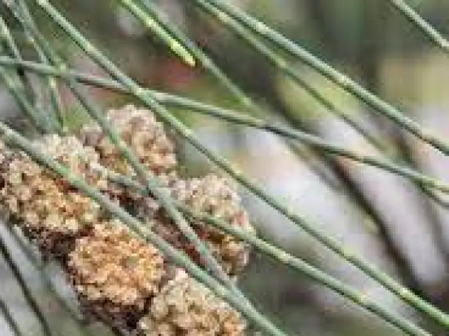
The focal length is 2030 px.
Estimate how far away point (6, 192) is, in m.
0.211
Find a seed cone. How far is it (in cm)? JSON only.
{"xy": [52, 194], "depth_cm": 20.9}
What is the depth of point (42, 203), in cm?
20.9
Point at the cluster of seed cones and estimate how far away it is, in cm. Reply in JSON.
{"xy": [94, 234], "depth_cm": 21.1}
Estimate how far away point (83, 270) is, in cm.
20.9
